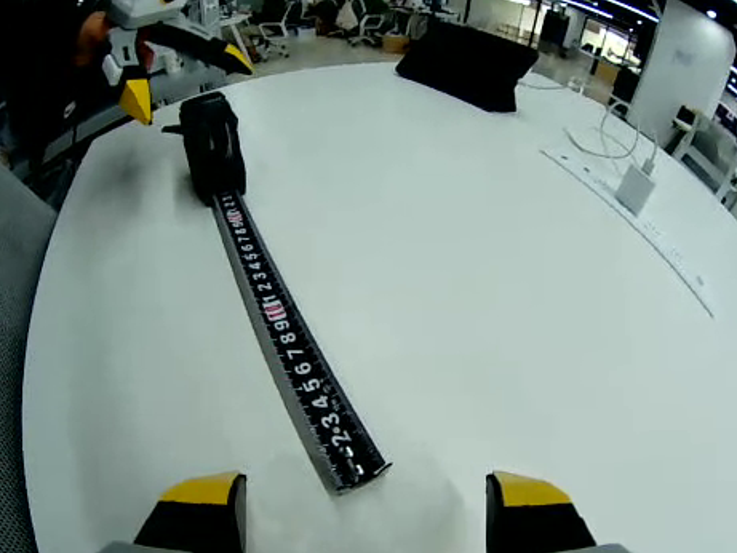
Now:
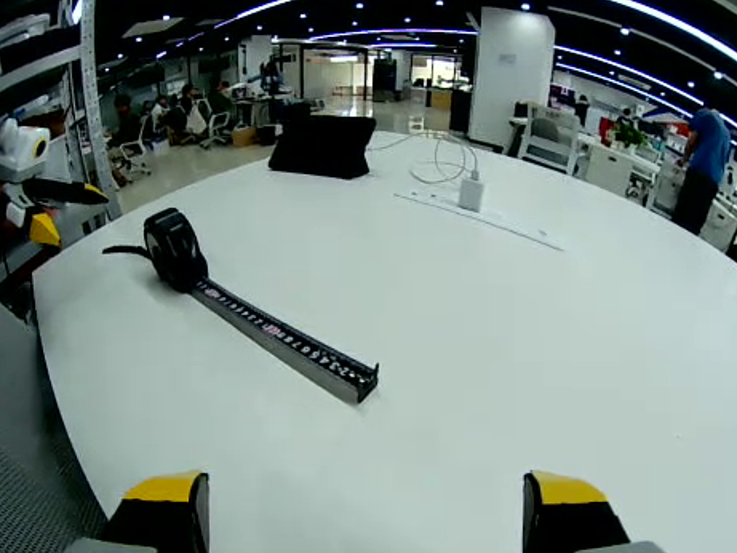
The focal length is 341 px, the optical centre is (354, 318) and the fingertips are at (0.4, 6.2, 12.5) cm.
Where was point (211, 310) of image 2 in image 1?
[228, 240]
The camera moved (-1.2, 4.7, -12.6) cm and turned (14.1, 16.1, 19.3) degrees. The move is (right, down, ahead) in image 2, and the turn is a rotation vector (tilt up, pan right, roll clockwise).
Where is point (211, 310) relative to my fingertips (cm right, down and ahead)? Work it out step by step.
In image 1: (228, 240)
Lens distortion: small
With the camera's turn undone = (228, 240) rotated by (-14.1, -16.1, -19.3) degrees = (98, 389)
Parallax in x = 98 - 211 = -113 px
Pixels from centre = 98 - 354 = -256 px
Depth = (focal length · move right - pixels from centre · move ahead) / parallax = (341 · (-1.2) - (-256) · (-12.6)) / (-113) = (-409.2 - 3225.6) / (-113) = -3634.8 / (-113) = 32.2 cm
Right of the camera ≈ -14.4 cm
Down from the camera ≈ -0.8 cm
From the fingertips = (right, down, depth) - fingertips = (-14.4, -0.8, 32.2) - (0.4, 6.2, 12.5) = (-14.8, -7.0, 19.7) cm
Between the fingers? no
